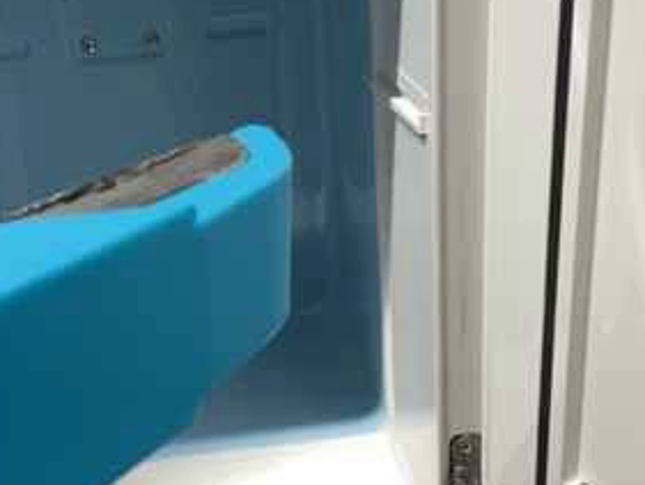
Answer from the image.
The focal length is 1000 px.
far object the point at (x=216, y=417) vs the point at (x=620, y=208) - the point at (x=216, y=417)
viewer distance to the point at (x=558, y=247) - 28.2 cm
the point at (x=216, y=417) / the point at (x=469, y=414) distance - 14.6 cm
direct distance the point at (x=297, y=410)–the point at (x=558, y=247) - 19.7 cm
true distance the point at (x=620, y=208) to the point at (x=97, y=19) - 27.7 cm
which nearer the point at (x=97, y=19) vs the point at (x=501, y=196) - the point at (x=501, y=196)
